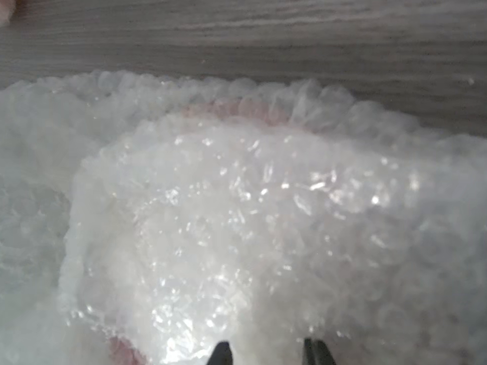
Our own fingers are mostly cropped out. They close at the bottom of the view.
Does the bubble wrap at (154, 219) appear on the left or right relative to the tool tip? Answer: Left
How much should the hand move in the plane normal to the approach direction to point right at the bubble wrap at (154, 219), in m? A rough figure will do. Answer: Left: 0.04 metres and up: 0.02 metres
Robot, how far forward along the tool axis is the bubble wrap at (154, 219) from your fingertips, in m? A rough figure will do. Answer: 0.03 metres
